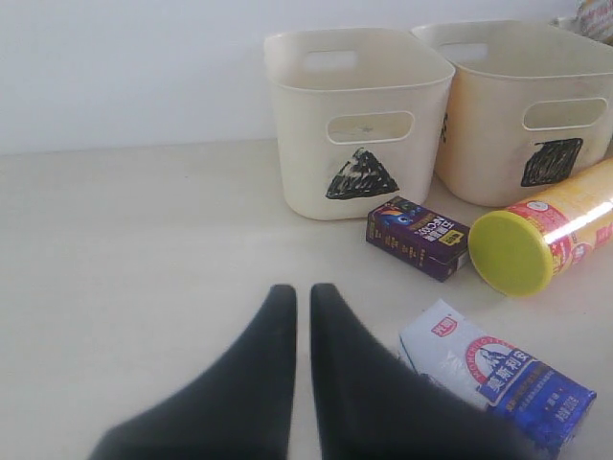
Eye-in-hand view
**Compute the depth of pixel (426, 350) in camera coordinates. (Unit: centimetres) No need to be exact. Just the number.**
28

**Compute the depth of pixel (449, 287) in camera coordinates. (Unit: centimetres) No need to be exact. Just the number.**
39

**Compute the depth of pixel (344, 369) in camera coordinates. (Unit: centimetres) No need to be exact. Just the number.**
7

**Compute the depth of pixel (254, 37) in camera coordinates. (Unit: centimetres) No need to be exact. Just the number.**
61

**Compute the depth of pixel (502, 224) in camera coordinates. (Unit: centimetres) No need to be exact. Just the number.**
35

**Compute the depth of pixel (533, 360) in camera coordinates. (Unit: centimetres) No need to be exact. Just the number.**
26

